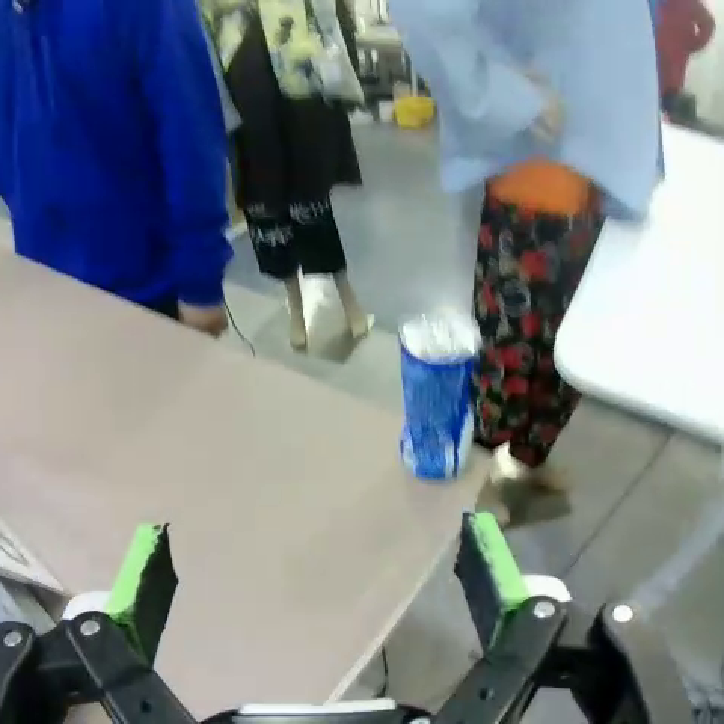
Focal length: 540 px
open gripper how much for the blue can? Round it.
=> 4 cm
